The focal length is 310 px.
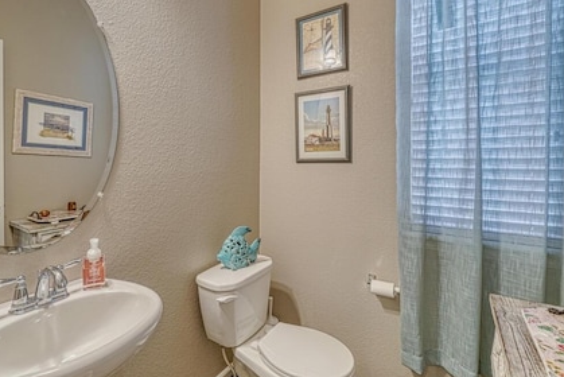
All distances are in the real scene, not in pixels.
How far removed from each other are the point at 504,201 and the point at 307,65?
44.1 inches

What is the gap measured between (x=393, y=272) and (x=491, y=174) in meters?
0.62

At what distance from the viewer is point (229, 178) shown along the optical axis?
1.72 metres

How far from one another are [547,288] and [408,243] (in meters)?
0.48

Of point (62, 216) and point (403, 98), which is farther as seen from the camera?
point (403, 98)

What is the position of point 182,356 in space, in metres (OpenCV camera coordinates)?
(-0.48, 0.78, 1.49)

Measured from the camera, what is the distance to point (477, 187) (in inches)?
54.6

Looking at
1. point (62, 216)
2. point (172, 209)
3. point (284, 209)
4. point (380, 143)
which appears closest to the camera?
point (62, 216)

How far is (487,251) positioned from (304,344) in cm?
88

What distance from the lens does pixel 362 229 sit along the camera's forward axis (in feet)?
5.61

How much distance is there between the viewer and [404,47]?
1462 mm

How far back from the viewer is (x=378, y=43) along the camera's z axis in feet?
5.16

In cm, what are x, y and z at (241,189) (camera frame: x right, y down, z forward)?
(-26, -1, 183)

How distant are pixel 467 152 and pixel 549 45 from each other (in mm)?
467

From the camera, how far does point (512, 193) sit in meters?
1.37

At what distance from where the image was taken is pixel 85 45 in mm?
987

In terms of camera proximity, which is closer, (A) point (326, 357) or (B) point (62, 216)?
(B) point (62, 216)

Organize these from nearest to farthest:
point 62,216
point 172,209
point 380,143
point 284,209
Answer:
point 62,216, point 172,209, point 380,143, point 284,209

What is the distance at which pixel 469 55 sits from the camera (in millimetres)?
1345

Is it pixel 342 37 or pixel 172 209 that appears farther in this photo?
pixel 342 37

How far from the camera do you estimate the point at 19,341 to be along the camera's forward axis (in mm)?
822

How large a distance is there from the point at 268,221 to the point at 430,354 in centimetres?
101

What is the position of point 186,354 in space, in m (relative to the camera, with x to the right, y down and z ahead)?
(-0.47, 0.78, 1.52)
